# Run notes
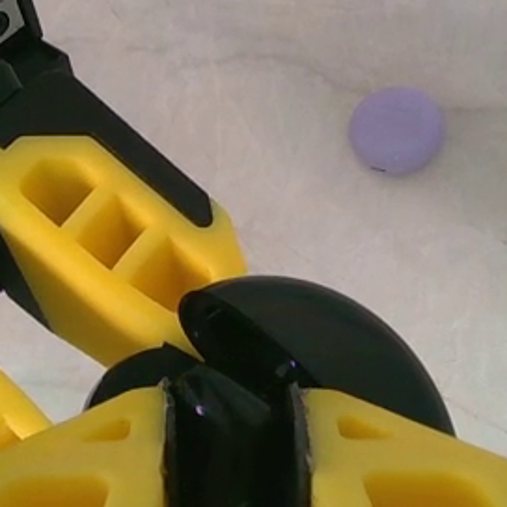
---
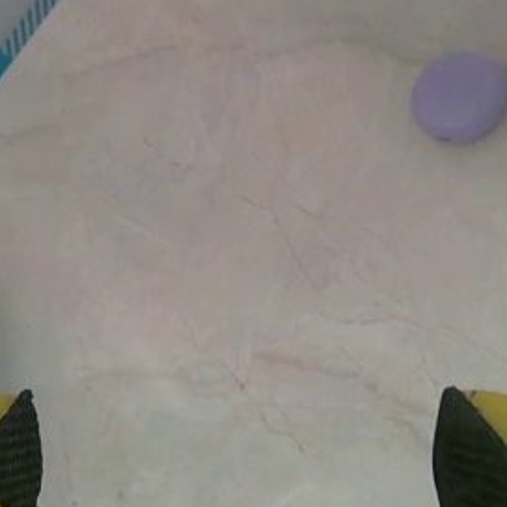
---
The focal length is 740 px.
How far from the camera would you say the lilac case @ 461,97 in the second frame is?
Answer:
37.4 cm
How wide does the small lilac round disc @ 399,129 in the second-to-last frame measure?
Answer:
5.0 cm
